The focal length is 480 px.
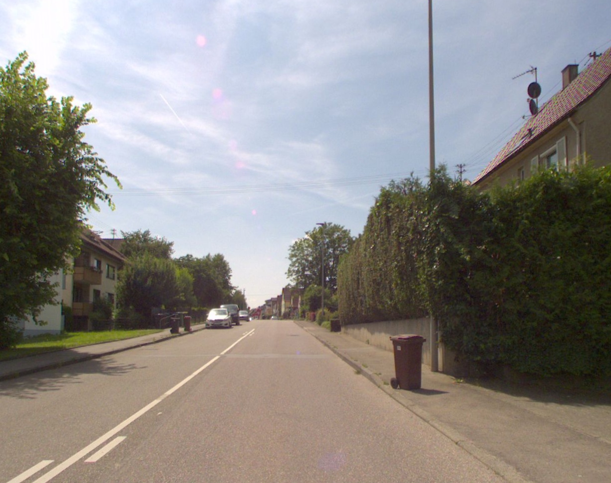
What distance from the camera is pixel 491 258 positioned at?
10.0 m

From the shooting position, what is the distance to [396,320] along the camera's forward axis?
553 inches

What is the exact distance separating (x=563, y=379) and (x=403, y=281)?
3.97 m

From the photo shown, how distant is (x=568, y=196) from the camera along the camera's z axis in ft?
32.2

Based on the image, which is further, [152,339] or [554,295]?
[152,339]

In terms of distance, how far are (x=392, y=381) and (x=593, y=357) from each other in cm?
398

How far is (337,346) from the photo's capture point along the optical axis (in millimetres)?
17110

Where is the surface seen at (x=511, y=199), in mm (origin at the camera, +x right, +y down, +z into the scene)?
(3984, -764, 9888)

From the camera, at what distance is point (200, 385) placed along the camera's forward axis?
914cm

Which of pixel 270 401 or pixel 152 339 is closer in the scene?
pixel 270 401

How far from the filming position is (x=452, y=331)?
32.2ft

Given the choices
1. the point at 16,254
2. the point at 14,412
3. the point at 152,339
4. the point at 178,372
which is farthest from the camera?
the point at 152,339

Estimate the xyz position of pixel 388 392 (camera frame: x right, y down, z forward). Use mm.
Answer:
(1450, 2652, 8412)

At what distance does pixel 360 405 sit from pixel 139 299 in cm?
3202

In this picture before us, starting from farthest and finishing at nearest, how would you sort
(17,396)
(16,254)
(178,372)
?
(16,254), (178,372), (17,396)

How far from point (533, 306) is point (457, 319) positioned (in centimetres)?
145

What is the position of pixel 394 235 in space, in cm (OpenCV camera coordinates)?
(209, -10, 1191)

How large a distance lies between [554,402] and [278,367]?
655 cm

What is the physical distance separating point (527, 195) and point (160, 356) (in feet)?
36.6

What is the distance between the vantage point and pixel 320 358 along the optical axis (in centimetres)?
1450

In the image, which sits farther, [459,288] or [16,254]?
[16,254]

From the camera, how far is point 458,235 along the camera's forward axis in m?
10.0

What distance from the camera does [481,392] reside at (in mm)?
7907
